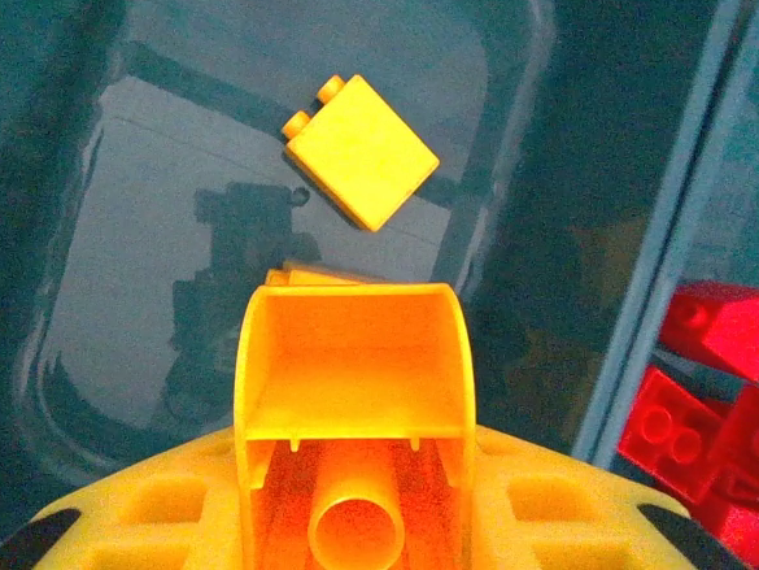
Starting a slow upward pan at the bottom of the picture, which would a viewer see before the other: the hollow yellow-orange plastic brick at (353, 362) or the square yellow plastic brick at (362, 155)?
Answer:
the hollow yellow-orange plastic brick
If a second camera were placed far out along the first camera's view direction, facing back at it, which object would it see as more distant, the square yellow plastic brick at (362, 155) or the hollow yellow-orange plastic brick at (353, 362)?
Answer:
the hollow yellow-orange plastic brick
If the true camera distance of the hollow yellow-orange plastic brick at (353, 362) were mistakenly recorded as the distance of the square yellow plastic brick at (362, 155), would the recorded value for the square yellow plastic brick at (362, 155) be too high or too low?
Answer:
too low
